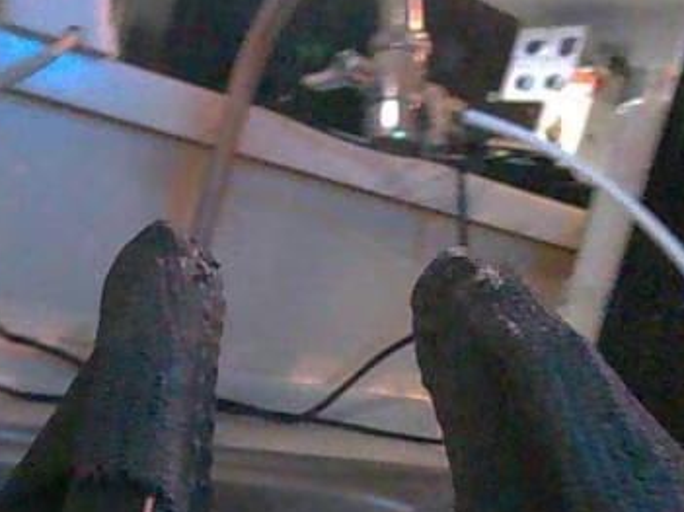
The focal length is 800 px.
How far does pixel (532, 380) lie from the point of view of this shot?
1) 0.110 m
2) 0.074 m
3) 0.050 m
2
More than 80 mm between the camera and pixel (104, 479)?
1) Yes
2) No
2
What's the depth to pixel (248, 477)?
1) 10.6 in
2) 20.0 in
2
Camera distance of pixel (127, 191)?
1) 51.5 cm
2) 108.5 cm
1
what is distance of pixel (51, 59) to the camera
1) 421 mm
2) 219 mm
1
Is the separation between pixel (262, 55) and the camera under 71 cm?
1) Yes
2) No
1
